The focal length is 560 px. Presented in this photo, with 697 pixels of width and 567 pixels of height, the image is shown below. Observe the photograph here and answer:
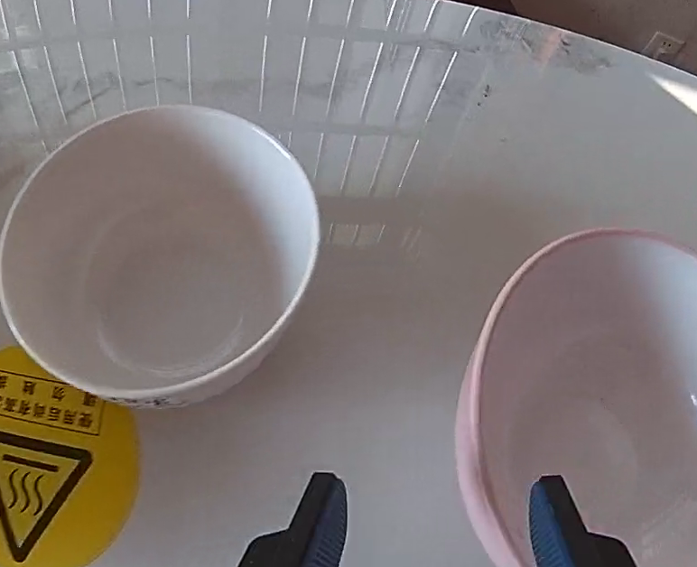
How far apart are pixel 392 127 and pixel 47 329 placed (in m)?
0.205

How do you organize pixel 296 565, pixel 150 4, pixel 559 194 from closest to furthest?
pixel 296 565 < pixel 559 194 < pixel 150 4

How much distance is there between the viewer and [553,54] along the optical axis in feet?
1.191

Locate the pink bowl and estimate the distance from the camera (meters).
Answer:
[636, 412], 0.201 meters

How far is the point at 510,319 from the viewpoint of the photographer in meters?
0.170

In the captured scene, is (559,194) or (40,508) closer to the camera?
(40,508)

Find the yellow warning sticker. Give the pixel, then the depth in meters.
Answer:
[40,461], 0.192 meters

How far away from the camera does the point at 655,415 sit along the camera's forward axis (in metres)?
0.199

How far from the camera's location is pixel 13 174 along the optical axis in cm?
25.0

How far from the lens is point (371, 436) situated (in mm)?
218

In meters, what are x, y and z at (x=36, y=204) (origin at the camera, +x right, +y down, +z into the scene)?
(-0.116, -0.031, 0.180)

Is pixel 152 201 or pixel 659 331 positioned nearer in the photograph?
pixel 659 331

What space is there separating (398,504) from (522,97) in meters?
0.260

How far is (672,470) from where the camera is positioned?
0.191 meters

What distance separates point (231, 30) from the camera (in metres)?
0.318

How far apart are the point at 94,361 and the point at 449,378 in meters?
0.149

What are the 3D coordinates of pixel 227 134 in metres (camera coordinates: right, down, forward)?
(-0.048, -0.057, 0.205)

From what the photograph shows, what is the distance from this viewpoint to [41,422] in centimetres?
19.9

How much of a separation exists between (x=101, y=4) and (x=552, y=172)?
12.48 inches

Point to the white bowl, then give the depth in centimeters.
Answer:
[157,267], 23.8 centimeters
